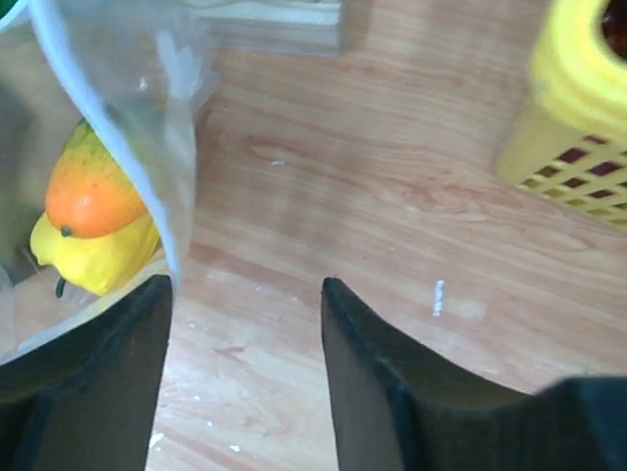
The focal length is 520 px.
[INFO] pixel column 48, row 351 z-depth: 8.7 centimeters
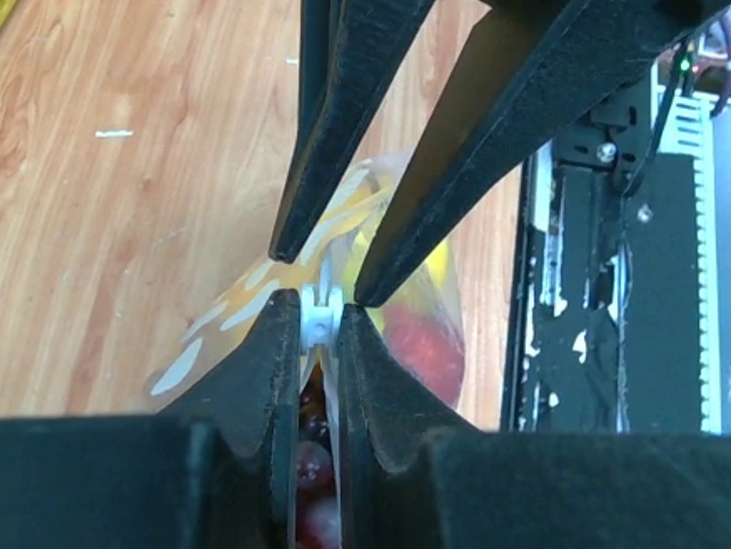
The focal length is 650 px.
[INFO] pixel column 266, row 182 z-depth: 45.5 centimeters
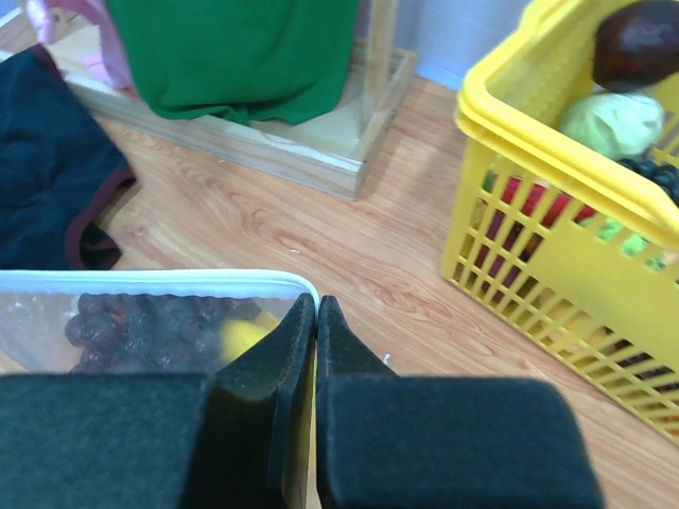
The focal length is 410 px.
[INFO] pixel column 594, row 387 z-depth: 39.0 centimeters
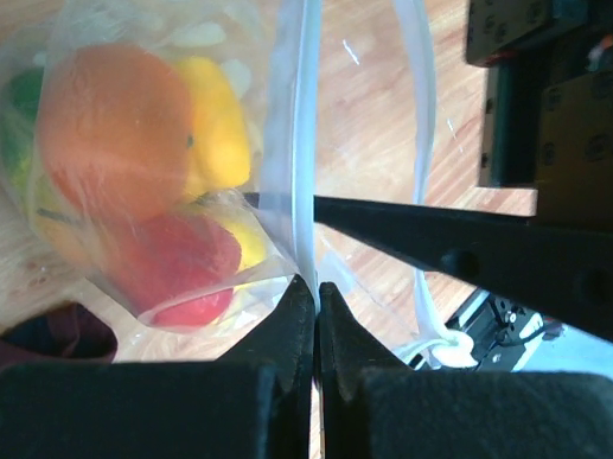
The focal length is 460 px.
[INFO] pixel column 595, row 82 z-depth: 10.7 centimeters
